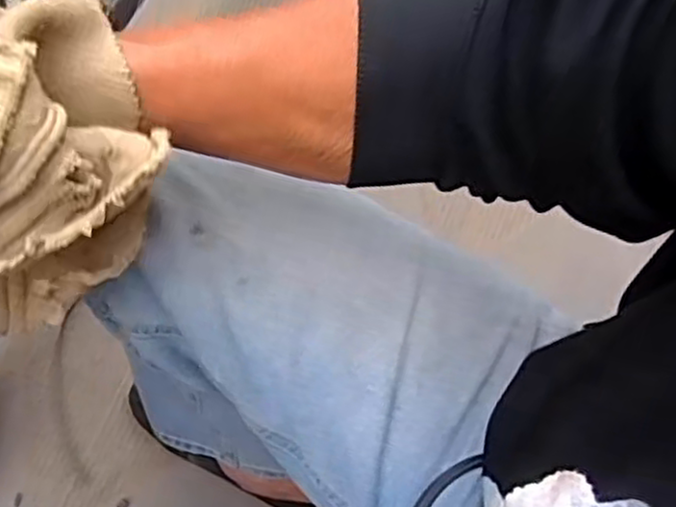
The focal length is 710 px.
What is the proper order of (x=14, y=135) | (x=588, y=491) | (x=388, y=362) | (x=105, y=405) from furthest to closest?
(x=105, y=405)
(x=388, y=362)
(x=14, y=135)
(x=588, y=491)

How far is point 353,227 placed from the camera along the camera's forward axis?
43.8 cm

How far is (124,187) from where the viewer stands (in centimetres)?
28.5

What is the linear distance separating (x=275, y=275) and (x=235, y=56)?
0.137 meters

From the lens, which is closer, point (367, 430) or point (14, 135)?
point (14, 135)

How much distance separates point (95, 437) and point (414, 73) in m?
0.581

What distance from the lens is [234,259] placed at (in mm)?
420

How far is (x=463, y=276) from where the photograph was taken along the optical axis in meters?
0.452

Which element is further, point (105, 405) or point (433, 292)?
point (105, 405)

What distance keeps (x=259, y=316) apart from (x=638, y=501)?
24.3 cm

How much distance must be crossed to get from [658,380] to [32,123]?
0.228 meters

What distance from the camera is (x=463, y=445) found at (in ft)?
1.432

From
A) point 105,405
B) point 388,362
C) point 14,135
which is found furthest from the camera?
point 105,405

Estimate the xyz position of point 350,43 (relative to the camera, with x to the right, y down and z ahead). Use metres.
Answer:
(0.002, -0.086, 0.329)

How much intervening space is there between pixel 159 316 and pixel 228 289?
4.9 centimetres

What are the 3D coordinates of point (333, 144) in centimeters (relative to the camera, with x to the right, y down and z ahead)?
(-0.5, -4.8, 34.8)

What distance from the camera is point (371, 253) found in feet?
1.416

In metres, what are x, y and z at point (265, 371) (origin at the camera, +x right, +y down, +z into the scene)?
(-0.045, 0.073, 0.436)

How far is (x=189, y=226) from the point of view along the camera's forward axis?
0.413 meters

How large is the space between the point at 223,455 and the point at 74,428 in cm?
20.9

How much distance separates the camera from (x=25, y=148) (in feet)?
0.862

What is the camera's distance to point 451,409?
0.435 m
